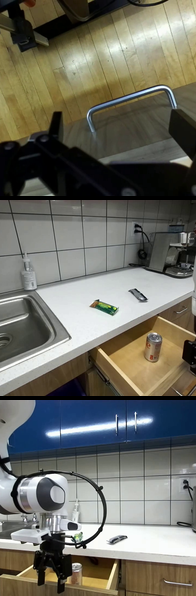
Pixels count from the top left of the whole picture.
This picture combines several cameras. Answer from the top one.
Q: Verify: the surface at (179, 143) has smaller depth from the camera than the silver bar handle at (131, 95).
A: yes
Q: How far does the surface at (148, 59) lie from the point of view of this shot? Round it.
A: Estimated at 96cm.
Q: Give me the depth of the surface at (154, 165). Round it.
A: Looks like 10cm.
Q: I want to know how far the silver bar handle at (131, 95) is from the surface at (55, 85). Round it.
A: 76cm
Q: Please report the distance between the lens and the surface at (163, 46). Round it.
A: I'd estimate 95cm.
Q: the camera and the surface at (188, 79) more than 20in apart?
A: yes
